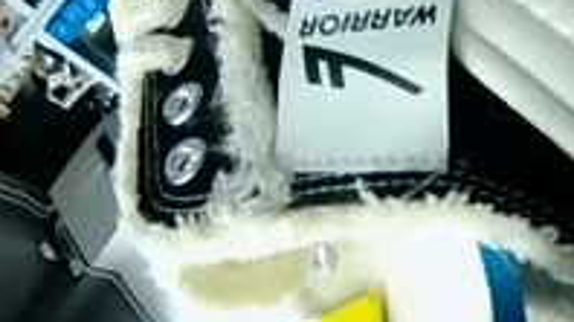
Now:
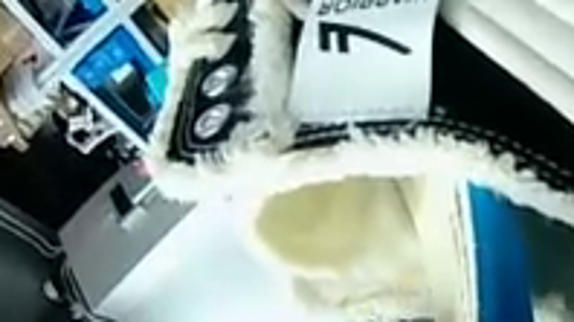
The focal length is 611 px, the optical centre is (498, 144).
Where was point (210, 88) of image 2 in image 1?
[173, 113]
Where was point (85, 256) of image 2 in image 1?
[77, 211]
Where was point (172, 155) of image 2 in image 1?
[145, 209]
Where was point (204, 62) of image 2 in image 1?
[159, 76]
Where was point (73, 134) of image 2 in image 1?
[53, 92]
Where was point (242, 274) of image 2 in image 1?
hidden
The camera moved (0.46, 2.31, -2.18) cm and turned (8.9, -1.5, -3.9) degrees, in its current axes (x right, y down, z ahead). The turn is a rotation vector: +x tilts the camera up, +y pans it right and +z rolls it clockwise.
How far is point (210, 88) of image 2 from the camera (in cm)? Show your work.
In image 1: (173, 113)
Lens distortion: too large to triangulate
Depth by eye ≈ 14.4 cm
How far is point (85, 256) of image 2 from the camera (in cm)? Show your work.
In image 1: (77, 211)
Lens distortion: too large to triangulate
Depth by eye ≈ 318.5 cm
